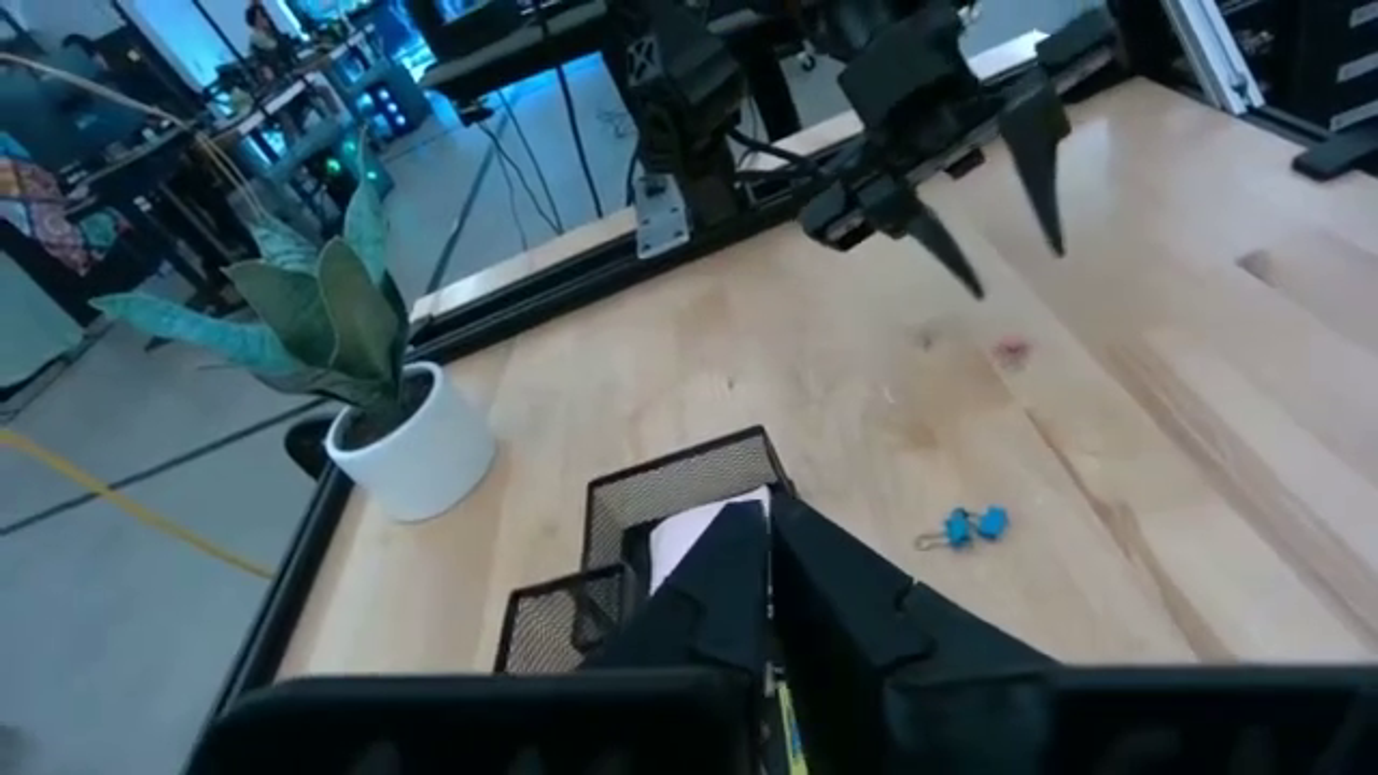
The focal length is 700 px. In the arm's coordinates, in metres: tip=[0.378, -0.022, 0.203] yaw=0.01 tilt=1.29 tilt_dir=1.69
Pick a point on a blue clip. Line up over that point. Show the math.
Blue clip: pixel (993, 524)
Spot straight below the gripper: below the picture
Gap right in the picture ≈ 0.059 m
Gap up in the picture ≈ 0.147 m
Picture right, in the arm's axes = (cos(yaw), sin(yaw)) = (cos(0.01), sin(0.01)) = (1.000, 0.010)
Picture up, in the arm's axes = (-sin(yaw), cos(yaw)) = (-0.010, 1.000)
Move = gap right × picture right + gap up × picture up = 0.059 × (1.000, 0.010) + 0.147 × (-0.010, 1.000) = (0.058, 0.148) m
Target = tip + move = (0.378, -0.022) + (0.058, 0.148) = (0.436, 0.126) m
Distance to move = √(0.058² + 0.148²) = 0.159 m
Already lined up (within 0.02 m)? 0.159 ≥ 0.02, so no
